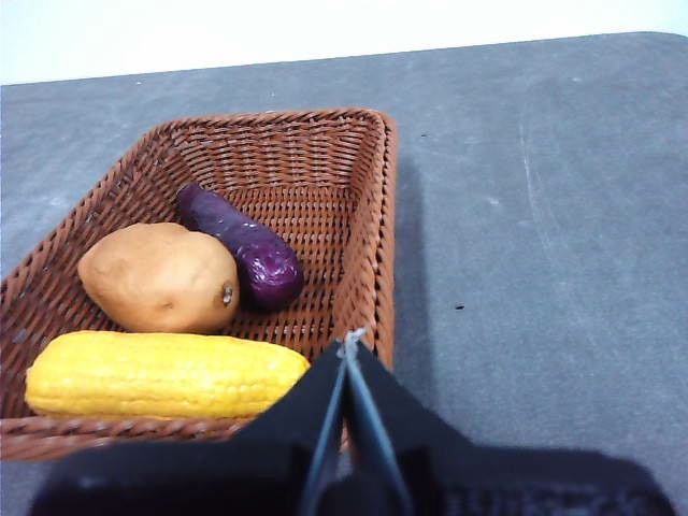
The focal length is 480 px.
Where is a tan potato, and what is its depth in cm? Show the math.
Location: (163, 276)
Opposite edges: (80, 277), (237, 277)
Size in the image = 237 - 80 = 157 px
True size ≈ 8.0 cm
Depth = focal length × true size / size in the image = 480 × 8.0 / 157 = 24.5 cm
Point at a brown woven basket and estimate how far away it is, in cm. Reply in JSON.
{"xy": [309, 172], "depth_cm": 38.8}
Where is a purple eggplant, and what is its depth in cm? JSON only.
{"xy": [271, 273], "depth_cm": 25.8}
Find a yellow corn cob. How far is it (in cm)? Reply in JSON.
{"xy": [89, 373], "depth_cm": 20.5}
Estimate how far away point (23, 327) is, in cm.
23.7
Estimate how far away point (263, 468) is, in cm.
5.4
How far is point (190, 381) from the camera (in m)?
0.203
